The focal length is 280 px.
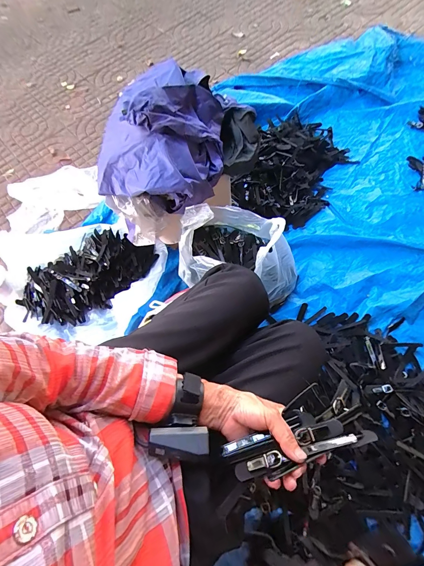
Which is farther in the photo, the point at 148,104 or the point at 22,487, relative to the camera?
the point at 148,104

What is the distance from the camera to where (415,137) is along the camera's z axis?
111.9 cm

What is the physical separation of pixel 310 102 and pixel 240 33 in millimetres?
819

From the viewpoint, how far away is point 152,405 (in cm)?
33.5

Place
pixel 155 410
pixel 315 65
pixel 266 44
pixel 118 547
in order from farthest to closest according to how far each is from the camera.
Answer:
1. pixel 266 44
2. pixel 315 65
3. pixel 155 410
4. pixel 118 547

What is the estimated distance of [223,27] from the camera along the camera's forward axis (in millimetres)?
1644

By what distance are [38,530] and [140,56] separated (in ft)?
6.867

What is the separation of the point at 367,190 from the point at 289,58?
90.7cm

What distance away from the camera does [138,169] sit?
624mm

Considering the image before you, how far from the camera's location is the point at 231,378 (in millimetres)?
435

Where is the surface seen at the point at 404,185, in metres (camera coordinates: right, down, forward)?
(0.688, -0.349, 1.014)

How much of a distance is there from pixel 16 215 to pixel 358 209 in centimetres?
127.9

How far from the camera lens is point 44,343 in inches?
11.90

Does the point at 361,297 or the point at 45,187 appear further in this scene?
the point at 45,187

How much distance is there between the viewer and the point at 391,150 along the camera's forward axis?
3.598 feet

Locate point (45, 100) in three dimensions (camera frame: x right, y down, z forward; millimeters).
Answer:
(-830, -912, 1413)

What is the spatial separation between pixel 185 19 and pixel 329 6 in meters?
0.864

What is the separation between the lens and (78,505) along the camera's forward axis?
7.83 inches

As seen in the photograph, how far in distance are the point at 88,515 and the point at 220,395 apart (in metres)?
0.194

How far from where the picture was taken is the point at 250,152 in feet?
2.528

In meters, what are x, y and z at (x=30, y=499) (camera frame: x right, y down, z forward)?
(-0.111, 0.133, 0.174)

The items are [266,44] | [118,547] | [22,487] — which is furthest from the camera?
[266,44]
